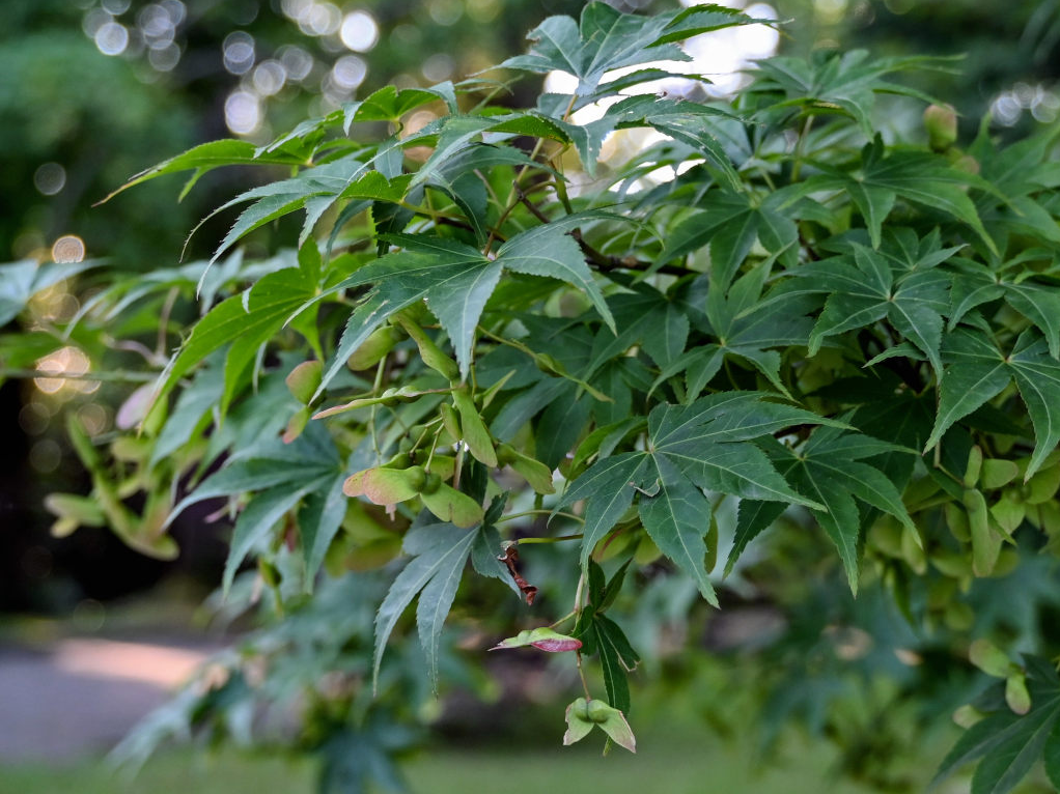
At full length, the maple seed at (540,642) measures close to 2 cm.
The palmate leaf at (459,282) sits 37 cm from the camera.
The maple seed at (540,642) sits 37 cm from the camera.
